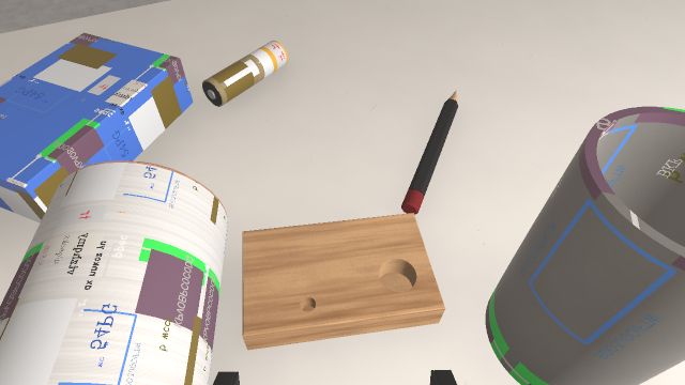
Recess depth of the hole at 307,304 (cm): 0.9 cm
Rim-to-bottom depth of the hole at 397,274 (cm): 1.3 cm
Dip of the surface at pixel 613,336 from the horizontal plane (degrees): 90°
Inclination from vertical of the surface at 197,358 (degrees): 14°
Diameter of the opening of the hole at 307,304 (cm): 0.7 cm
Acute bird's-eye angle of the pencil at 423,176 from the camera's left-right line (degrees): 68°
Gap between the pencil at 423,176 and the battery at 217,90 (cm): 12.8 cm
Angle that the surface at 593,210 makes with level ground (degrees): 90°
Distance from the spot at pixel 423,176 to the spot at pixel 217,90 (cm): 15.5 cm
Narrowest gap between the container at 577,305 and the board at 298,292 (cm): 2.2 cm
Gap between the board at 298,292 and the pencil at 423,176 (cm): 1.0 cm
